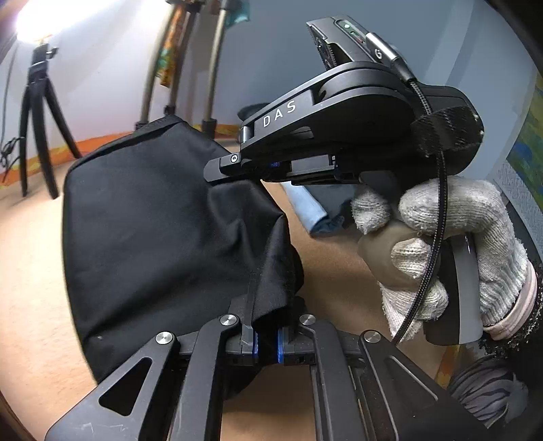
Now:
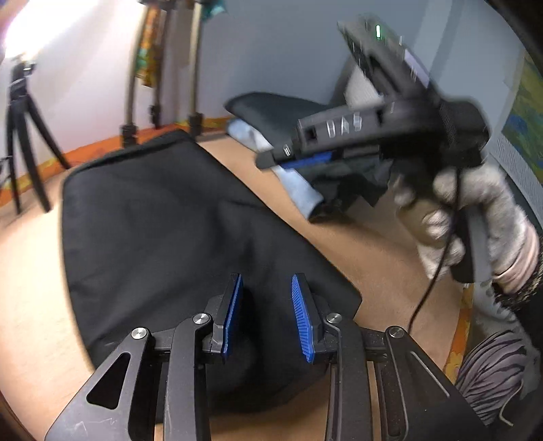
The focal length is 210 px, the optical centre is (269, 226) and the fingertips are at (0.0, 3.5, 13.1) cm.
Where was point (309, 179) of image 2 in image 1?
[315, 196]
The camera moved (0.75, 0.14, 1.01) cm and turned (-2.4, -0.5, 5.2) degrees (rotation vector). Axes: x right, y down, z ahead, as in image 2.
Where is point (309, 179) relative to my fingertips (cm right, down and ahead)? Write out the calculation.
Same point in image 1: (315, 196)
Lens distortion: small
Corrected for the turn = (315, 196) rotated by (2.4, 0.5, -5.2) degrees = (314, 183)
Shift in x = 314 - 309 = 5 px, too small to triangulate
Estimated depth: about 24.0 cm
Right of the camera = (x - centre x) * depth / focal length = (309 - 269) * 24.0 / 210 = 4.6 cm
Down from the camera = (y - centre y) * depth / focal length = (179 - 226) * 24.0 / 210 = -5.4 cm
From the fingertips = (right, down, depth) - fingertips = (4.6, -5.4, 24.0) - (0.0, 3.5, 13.1) = (4.6, -8.9, 10.9) cm
Between the fingers? no
